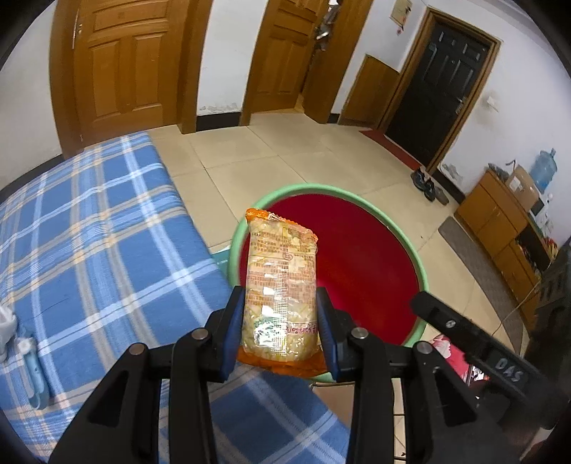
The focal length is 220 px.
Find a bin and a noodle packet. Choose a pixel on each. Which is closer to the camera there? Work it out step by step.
Bin: pixel (410, 246), depth ~ 26.3 cm
Noodle packet: pixel (280, 286), depth ~ 11.2 cm
Comparison: 11.2 < 26.3
Closer to the camera: noodle packet
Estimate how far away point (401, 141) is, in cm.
231.4
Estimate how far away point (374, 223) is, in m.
0.30
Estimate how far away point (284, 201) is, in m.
0.28
